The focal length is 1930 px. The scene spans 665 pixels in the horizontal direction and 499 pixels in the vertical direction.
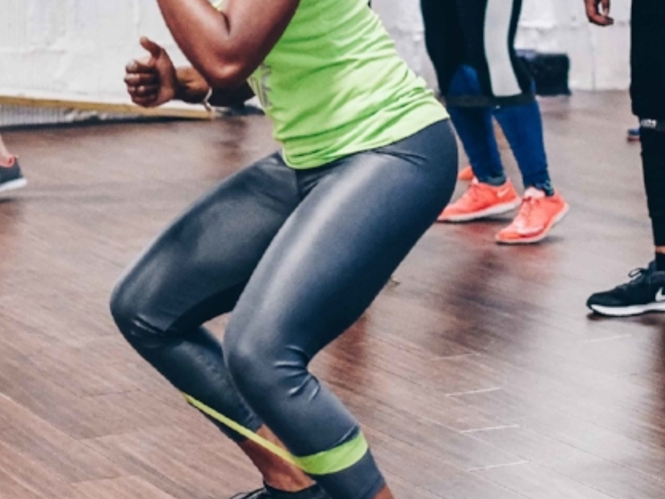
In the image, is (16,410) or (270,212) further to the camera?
(16,410)

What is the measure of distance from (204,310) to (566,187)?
11.2 ft

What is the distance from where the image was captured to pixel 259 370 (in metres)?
2.55

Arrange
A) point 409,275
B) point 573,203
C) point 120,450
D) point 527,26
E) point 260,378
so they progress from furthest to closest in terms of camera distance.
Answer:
point 527,26 > point 573,203 > point 409,275 > point 120,450 > point 260,378

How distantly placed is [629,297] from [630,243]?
0.83 metres

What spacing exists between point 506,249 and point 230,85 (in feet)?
8.72

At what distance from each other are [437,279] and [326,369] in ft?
2.87

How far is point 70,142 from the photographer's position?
7.03 meters

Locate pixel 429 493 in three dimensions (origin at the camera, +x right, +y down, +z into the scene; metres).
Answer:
(0.16, 0.41, 3.25)

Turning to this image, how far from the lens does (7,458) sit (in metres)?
3.42

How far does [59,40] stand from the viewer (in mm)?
7341

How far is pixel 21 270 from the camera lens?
4932mm

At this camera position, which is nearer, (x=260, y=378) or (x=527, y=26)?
(x=260, y=378)

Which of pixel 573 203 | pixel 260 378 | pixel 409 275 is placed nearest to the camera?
pixel 260 378

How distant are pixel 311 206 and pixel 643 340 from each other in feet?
5.75

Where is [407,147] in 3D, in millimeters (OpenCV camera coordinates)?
(106, -144, 2730)

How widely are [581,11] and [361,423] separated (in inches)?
188

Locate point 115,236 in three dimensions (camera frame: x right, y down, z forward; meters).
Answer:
(-0.60, -0.04, 5.36)

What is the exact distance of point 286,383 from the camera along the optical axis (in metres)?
2.57

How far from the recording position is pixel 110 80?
748 cm

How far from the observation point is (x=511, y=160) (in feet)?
21.5

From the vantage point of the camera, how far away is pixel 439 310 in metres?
4.53

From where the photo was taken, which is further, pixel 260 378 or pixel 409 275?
pixel 409 275
